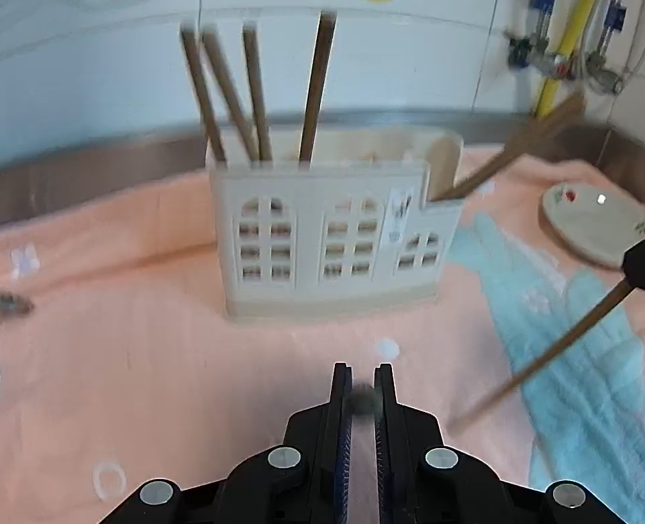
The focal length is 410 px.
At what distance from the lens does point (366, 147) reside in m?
0.32

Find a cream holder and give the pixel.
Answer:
(332, 235)

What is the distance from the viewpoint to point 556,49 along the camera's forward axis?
1.471ft

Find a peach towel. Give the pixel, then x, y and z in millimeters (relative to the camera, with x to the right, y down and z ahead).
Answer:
(145,347), at (-143, 67, 305)

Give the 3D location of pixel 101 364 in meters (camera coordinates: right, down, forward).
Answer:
(-0.177, 0.079, 0.286)

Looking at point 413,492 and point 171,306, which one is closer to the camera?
point 413,492

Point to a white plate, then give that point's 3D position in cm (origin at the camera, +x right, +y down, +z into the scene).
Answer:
(594,221), at (37.7, -6.0, 48.5)

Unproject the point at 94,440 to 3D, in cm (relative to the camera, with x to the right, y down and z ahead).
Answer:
(-16.2, 12.1, 23.7)

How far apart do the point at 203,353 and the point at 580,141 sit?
0.61 meters

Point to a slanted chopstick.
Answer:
(578, 331)

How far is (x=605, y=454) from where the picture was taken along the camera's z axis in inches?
9.35

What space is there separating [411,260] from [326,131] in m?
0.12

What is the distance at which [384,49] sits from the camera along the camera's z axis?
1.290 ft

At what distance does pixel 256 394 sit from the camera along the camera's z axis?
28.3cm

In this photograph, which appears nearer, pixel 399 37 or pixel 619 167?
pixel 399 37

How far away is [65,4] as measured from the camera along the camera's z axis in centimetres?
25.6

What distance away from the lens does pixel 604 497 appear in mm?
211

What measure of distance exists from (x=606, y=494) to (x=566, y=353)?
0.14 metres

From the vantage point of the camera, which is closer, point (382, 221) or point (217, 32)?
point (382, 221)

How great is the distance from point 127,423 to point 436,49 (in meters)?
0.47

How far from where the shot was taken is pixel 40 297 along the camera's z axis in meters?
0.33
